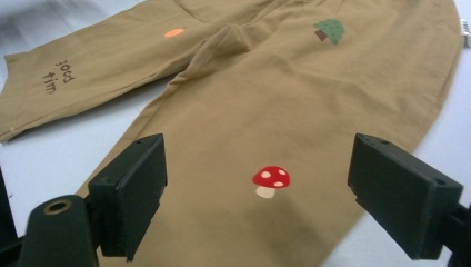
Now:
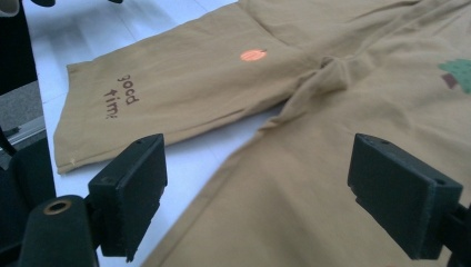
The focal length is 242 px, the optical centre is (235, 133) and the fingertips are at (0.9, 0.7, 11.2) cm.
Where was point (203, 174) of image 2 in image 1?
[128, 124]
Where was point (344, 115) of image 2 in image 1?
[242, 68]
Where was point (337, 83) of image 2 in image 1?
[235, 44]
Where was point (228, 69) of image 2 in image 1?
[152, 45]
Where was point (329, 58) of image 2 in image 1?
[228, 25]
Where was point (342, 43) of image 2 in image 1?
[246, 16]
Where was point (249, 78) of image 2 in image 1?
[169, 50]
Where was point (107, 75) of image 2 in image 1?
[45, 61]
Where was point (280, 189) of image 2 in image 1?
[189, 126]
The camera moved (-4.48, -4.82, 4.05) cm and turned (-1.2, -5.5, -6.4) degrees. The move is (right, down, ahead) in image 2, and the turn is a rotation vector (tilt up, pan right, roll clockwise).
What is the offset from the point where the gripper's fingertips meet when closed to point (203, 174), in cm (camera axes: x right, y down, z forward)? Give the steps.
Match in image 1: (128, 124)
Lens distortion: small
Corrected for the turn = (128, 124) rotated by (1.2, 5.5, 6.4) degrees = (156, 109)
Disparity in y = 109 - 174 = -65 px
Pixels from centre = 109 - 133 = -24 px
Depth = (focal length · move down - pixels from centre · move ahead) / disparity = (242 · (-4.82) - (-24) · 4.05) / (-65) = (-1166.44 - (-97.2)) / (-65) = -1069.24 / (-65) = 16.4 cm
Right of the camera = (x - centre x) · depth / focal length = (203 - 235) · 16.4 / 242 = -2.2 cm
Down from the camera = (y - centre y) · depth / focal length = (174 - 133) · 16.4 / 242 = 2.8 cm
From the fingertips = (right, down, depth) - fingertips = (-2.2, 2.8, 16.4) - (0.9, 0.7, 11.2) = (-3.1, 2.1, 5.2) cm
Between the fingers? no
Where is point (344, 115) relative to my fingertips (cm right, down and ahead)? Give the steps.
Match in image 1: (242, 68)
Lens distortion: small
Corrected for the turn = (242, 68) rotated by (1.2, 5.5, 6.4) degrees = (273, 64)
Disparity in x = 273 - 344 = -71 px
Pixels from centre = 273 - 235 = 38 px
Depth = (focal length · move right - pixels from centre · move ahead) / disparity = (242 · (-4.48) - 38 · 4.05) / (-71) = (-1084.16 - 153.9) / (-71) = -1238.06 / (-71) = 17.4 cm
Right of the camera = (x - centre x) · depth / focal length = (344 - 235) · 17.4 / 242 = 7.8 cm
Down from the camera = (y - centre y) · depth / focal length = (115 - 133) · 17.4 / 242 = -1.3 cm
From the fingertips = (right, down, depth) - fingertips = (7.8, -1.3, 17.4) - (0.9, 0.7, 11.2) = (6.9, -2.0, 6.2) cm
Between the fingers? no
